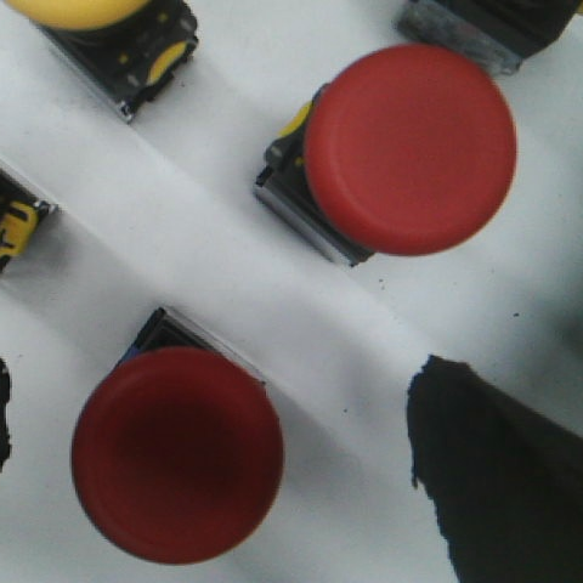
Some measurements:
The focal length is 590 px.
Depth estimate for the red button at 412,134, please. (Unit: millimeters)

It's roughly 107 mm from the lens.

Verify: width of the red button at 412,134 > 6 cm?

no

